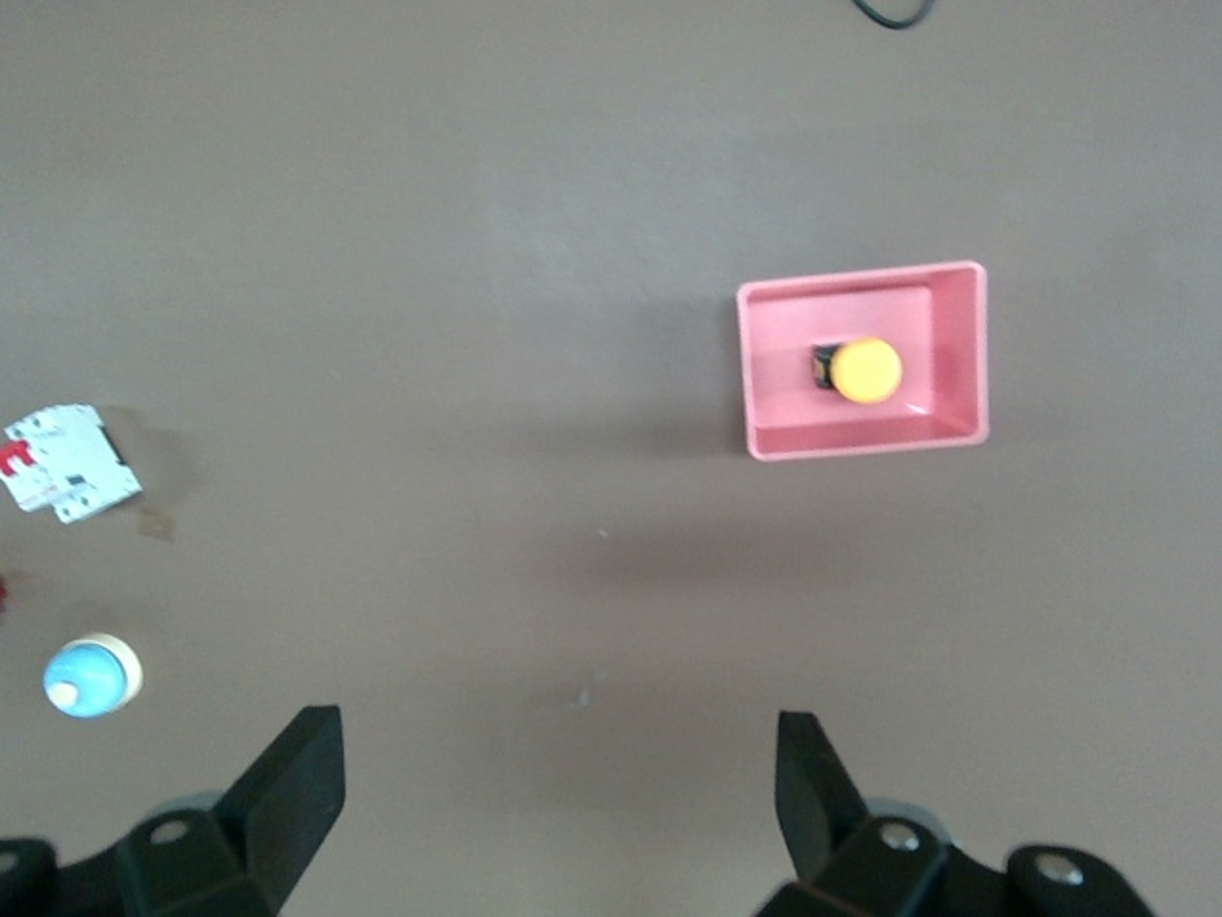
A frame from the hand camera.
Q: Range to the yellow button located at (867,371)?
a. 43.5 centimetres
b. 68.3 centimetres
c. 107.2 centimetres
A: a
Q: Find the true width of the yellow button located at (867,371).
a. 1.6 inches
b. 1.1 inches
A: a
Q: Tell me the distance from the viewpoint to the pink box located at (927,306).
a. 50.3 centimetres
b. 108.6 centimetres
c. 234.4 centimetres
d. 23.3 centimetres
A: a
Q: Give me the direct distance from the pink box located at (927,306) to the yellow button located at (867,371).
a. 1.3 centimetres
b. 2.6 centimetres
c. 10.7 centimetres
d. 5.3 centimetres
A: c
